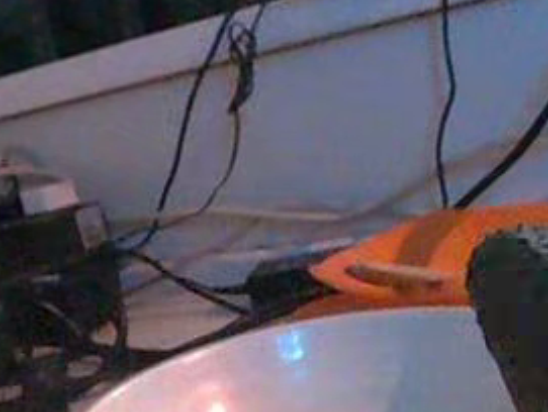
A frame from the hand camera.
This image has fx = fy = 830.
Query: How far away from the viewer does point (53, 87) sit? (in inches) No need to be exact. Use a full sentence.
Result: The range from the camera to point (53, 87) is 27 in.
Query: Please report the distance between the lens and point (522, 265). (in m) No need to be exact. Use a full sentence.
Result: Point (522, 265) lies at roughly 0.09 m from the camera.
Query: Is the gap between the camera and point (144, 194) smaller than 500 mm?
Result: Nope
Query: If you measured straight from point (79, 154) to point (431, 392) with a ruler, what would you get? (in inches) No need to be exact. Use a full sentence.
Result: The estimated distance from point (431, 392) to point (79, 154) is 19 in.
